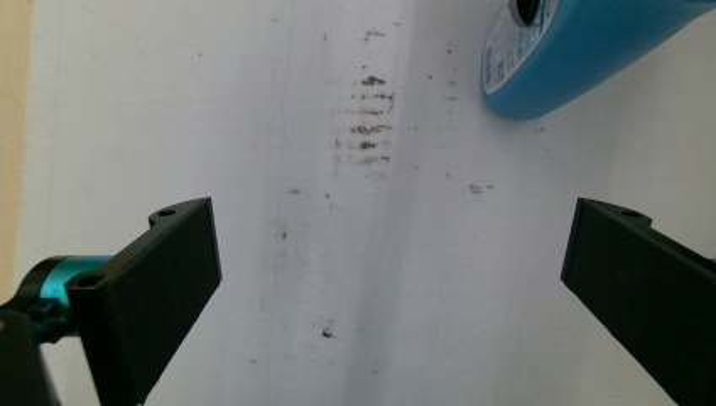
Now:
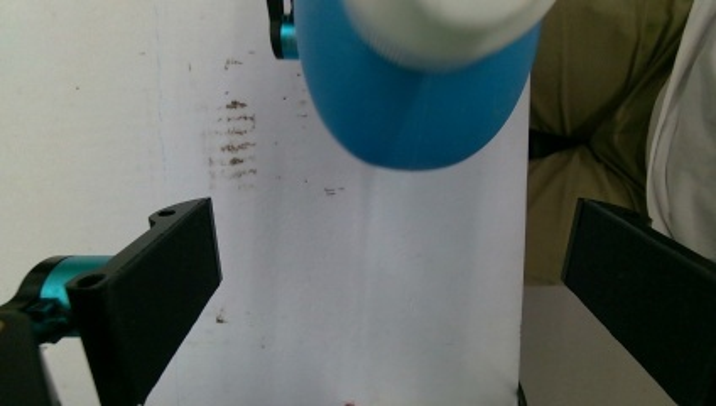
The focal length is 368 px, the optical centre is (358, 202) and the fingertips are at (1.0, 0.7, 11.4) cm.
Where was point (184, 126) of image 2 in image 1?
[312, 101]
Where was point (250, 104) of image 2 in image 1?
[390, 81]
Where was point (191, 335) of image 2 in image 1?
[290, 349]
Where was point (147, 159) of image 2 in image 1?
[265, 137]
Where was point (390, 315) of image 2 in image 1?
[539, 349]
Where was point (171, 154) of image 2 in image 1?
[293, 133]
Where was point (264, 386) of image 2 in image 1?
out of view
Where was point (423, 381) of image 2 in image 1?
out of view
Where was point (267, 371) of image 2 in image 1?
[376, 402]
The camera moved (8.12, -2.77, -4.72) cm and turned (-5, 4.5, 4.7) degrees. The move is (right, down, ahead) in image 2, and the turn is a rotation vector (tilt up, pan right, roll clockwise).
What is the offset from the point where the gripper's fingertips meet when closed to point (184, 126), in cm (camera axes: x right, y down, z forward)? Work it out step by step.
Same point in image 1: (312, 101)
Lens distortion: small
With the camera's turn undone = (312, 101) rotated by (5, -4.5, -4.7) degrees = (271, 69)
Shift in x = 271 - 184 = 87 px
Pixels from centre = 271 - 358 = -87 px
Depth = (focal length * move right - pixels from centre * move ahead) / shift = (368 * 8.12 - (-87) * (-4.72)) / 87 = (2988.16 - 410.64) / 87 = 2577.52 / 87 = 29.6 cm
Right of the camera = (x - centre x) * depth / focal length = (184 - 358) * 29.6 / 368 = -14.0 cm
Down from the camera = (y - centre y) * depth / focal length = (126 - 202) * 29.6 / 368 = -6.1 cm
Offset = (right, down, depth) - fingertips = (-14.0, -6.1, 29.6) - (1.0, 0.7, 11.4) = (-15.0, -6.8, 18.2) cm
Between the fingers? no
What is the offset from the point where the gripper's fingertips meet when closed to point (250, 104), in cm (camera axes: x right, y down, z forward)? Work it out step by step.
Same point in image 1: (390, 81)
Lens distortion: small
With the camera's turn undone = (390, 81) rotated by (5, -4.5, -4.7) degrees = (350, 44)
Shift in x = 350 - 250 = 100 px
Pixels from centre = 350 - 358 = -8 px
Depth = (focal length * move right - pixels from centre * move ahead) / shift = (368 * 8.12 - (-8) * (-4.72)) / 100 = (2988.16 - 37.76) / 100 = 2950.4 / 100 = 29.5 cm
Right of the camera = (x - centre x) * depth / focal length = (250 - 358) * 29.5 / 368 = -8.7 cm
Down from the camera = (y - centre y) * depth / focal length = (104 - 202) * 29.5 / 368 = -7.9 cm
Offset = (right, down, depth) - fingertips = (-8.7, -7.9, 29.5) - (1.0, 0.7, 11.4) = (-9.7, -8.6, 18.1) cm
Between the fingers? no
